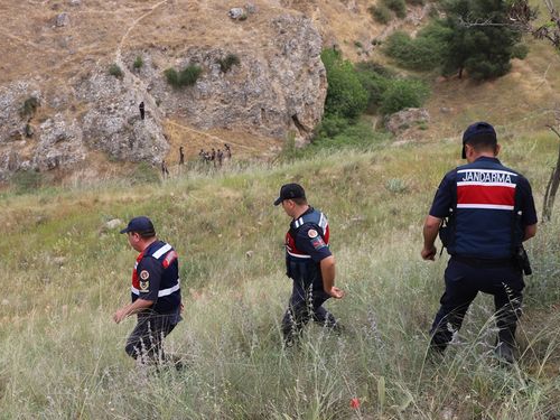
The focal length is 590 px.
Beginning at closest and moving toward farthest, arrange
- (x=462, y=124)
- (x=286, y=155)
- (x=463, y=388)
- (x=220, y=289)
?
(x=463, y=388) → (x=220, y=289) → (x=286, y=155) → (x=462, y=124)

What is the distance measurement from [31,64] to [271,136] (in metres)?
9.77

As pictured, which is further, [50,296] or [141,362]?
[50,296]

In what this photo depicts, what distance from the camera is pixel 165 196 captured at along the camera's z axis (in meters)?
11.6

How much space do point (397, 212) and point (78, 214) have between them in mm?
5915

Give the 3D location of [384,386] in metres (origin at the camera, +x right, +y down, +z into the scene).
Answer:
(0.47, 0.79, 2.67)

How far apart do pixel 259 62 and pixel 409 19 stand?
62.0 ft

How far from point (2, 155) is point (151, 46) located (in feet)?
23.8

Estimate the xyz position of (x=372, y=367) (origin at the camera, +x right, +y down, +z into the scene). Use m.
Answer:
(0.46, 0.79, 2.98)

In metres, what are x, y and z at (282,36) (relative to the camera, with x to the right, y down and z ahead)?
(0.11, -7.36, 25.13)

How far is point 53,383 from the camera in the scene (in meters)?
3.54

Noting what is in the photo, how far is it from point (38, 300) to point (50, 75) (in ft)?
55.7

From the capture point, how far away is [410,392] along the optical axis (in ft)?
8.60

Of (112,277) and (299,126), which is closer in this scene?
(112,277)

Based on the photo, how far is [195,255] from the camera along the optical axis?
9.25m

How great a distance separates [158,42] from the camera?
2381 centimetres

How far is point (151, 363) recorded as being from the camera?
3517mm

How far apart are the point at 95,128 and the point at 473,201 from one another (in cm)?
1962

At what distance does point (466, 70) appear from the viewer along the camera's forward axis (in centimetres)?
3119

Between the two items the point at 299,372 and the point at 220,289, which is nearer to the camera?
the point at 299,372

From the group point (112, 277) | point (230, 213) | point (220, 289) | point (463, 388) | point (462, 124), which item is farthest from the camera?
point (462, 124)

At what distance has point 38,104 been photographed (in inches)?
841

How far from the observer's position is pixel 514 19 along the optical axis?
196 inches
